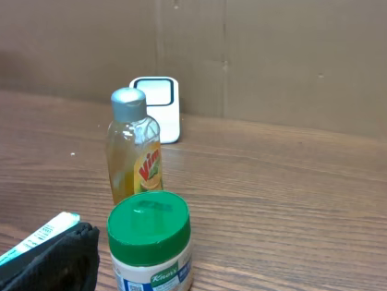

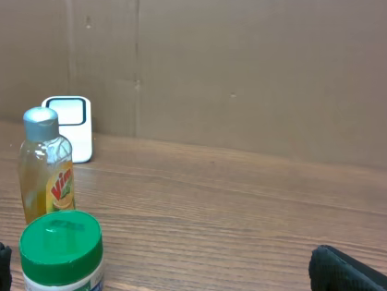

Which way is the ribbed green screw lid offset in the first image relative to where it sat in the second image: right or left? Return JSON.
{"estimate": "right"}
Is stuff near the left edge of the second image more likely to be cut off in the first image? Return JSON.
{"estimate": "no"}
